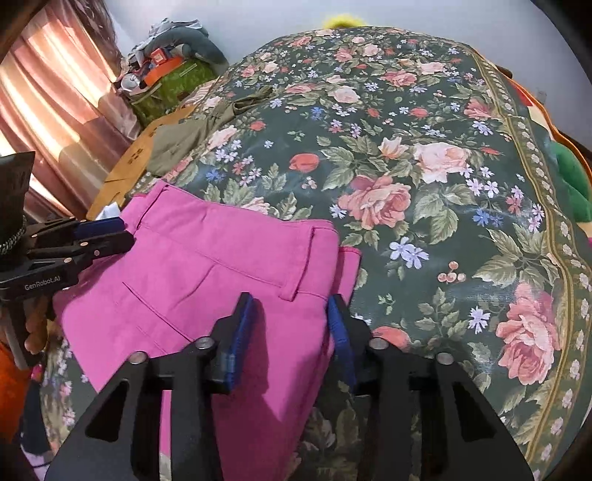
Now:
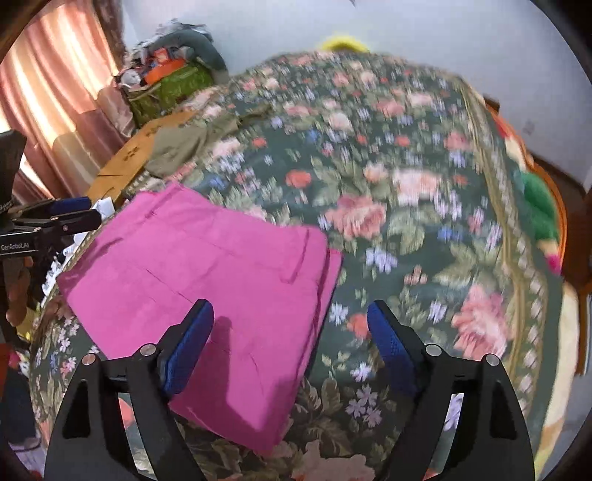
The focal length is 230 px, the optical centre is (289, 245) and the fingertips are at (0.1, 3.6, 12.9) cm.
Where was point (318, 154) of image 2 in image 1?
[325, 132]
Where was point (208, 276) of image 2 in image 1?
[194, 294]
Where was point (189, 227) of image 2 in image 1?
[175, 234]
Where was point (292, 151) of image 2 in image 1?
[295, 132]
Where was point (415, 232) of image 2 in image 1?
[446, 215]
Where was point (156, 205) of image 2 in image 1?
[144, 210]
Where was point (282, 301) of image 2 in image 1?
[282, 318]
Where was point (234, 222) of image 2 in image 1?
[227, 221]
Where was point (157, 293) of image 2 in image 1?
[138, 317]
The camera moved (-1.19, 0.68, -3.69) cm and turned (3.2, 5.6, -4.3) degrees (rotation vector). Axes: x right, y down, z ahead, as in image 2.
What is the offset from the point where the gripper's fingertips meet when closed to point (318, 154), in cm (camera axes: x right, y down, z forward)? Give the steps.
Match in image 1: (325, 132)
Lens distortion: too large to triangulate
Depth by eye ≈ 27.1 cm
Right of the camera ≈ 3.7 cm
Down from the camera ≈ -11.5 cm
Offset = (right, down, depth) − fingertips = (3.7, -11.5, 27.1) − (0.1, 3.6, 12.9) = (3.6, -15.1, 14.2) cm
Between the fingers? no
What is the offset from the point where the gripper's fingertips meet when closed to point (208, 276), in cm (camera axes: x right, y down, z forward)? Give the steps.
Match in image 1: (194, 294)
Lens distortion: small
Corrected for the turn = (194, 294) rotated by (-3.2, -5.6, 4.3) degrees = (161, 302)
Parallax in x = 161 − 208 = -47 px
Pixels from centre = 161 − 289 = -128 px
Depth = (focal length × move right − pixels from centre × move ahead) ÷ parallax = (230 × (-1.19) − (-128) × (-3.69)) ÷ (-47) = (-273.7 − 472.32) ÷ (-47) = -746.02 ÷ (-47) = 15.9 cm
Right of the camera ≈ -5.9 cm
Down from the camera ≈ 2.3 cm
Offset = (right, down, depth) − fingertips = (-5.9, 2.3, 15.9) − (0.1, 3.6, 12.9) = (-6.0, -1.3, 3.0) cm
Between the fingers? no
